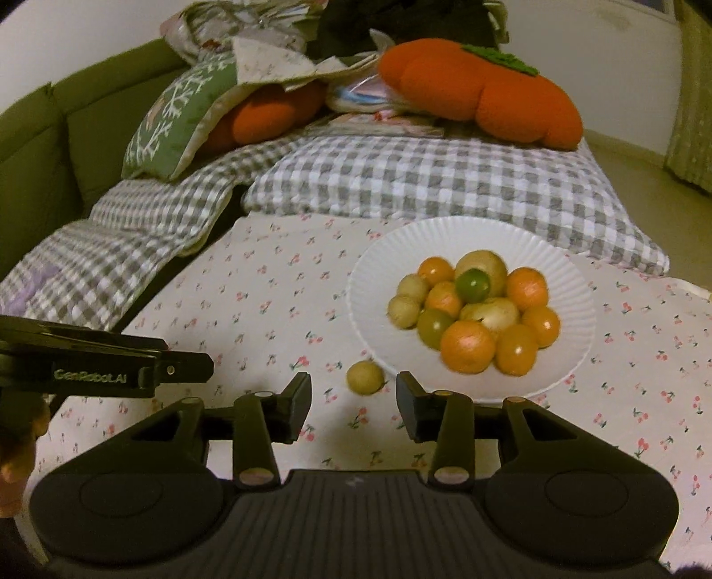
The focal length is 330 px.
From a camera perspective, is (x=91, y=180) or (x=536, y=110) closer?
(x=536, y=110)

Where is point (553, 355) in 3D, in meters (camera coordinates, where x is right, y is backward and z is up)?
(0.150, -0.213, -0.040)

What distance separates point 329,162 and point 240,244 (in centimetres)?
17.1

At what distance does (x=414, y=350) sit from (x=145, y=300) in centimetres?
37.1

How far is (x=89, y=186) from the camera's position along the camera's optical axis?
633mm

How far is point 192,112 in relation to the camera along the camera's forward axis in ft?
1.517

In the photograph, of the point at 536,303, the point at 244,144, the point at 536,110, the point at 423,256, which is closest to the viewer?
the point at 536,303

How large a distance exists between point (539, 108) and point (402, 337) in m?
0.403

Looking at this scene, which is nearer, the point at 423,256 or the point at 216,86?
the point at 423,256

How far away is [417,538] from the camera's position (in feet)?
0.132

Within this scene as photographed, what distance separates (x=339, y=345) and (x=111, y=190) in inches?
31.42

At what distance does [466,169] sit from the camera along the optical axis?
0.379 metres

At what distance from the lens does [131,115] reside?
2.212 ft

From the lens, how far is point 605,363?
0.232 m

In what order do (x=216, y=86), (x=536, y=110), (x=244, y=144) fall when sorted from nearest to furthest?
(x=536, y=110) < (x=216, y=86) < (x=244, y=144)

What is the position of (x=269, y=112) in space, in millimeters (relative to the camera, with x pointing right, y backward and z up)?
(-164, -555, 369)

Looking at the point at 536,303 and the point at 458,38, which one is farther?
the point at 458,38

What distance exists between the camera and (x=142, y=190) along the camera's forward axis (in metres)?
0.575

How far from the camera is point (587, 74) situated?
1.288 m

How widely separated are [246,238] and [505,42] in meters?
1.175

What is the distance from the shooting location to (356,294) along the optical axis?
10.76 inches

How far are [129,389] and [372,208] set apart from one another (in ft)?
1.202

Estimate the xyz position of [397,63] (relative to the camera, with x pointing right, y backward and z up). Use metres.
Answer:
(0.071, -0.429, 0.384)
